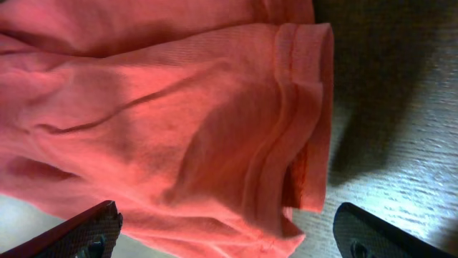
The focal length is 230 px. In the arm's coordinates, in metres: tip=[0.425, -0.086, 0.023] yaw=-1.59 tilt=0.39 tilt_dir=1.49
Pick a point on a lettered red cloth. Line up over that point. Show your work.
Lettered red cloth: pixel (166, 93)
Where the gripper would land: (226, 213)
Gap right in the image ≈ -0.034 m
Gap up in the image ≈ 0.043 m
Image right, in the arm's axes = (cos(yaw), sin(yaw)) = (cos(-1.59), sin(-1.59)) = (-0.019, -1.000)
Image up, in the arm's axes = (-sin(yaw), cos(yaw)) = (1.000, -0.019)
Move = gap right · image right + gap up · image up = -0.034 · (-0.019, -1.000) + 0.043 · (1.000, -0.019) = (0.044, 0.033) m
Goal = tip + move = (0.425, -0.086) + (0.044, 0.033) = (0.469, -0.053) m
Length of the move = √(0.044² + 0.033²) = 0.055 m
Lined up to begin with (within 0.02 m)? 0.055 ≥ 0.02, so no
